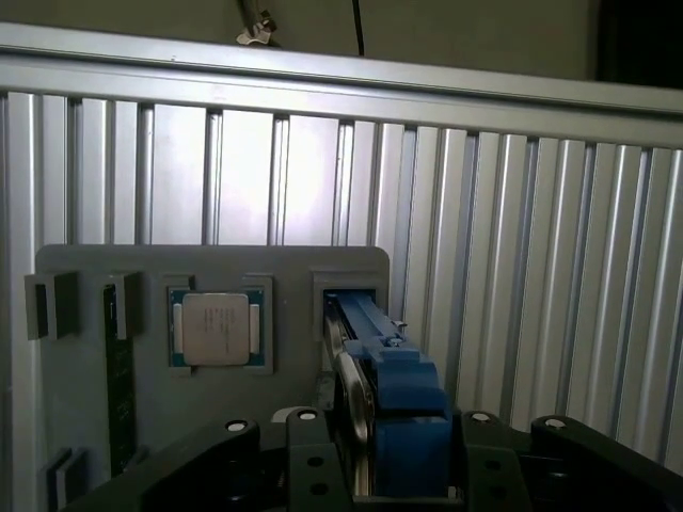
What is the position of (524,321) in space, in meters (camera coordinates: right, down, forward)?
(0.121, 0.040, 0.280)

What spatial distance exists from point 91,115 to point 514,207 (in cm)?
26.2

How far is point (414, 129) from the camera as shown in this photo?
0.855ft

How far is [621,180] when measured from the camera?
277 mm

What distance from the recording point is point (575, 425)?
0.344ft

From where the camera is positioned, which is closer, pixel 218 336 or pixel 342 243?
pixel 218 336

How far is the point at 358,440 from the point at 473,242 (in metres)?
0.183

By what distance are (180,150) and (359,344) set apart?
16.9 cm

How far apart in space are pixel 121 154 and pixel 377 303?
6.87 inches

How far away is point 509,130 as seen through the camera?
26.6 centimetres

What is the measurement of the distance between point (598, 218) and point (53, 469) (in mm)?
365

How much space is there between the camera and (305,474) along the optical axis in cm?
8.2

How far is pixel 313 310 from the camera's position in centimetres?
24.8

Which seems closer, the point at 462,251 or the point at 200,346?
the point at 200,346

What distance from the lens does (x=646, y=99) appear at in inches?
10.65

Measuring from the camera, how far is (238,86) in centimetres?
24.7

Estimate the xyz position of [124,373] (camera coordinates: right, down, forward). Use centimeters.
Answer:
(-12.5, 6.4, 23.9)

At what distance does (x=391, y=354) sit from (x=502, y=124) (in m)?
0.198

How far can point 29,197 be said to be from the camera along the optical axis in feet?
0.793

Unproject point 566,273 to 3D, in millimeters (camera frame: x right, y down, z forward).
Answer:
(149, 8, 279)
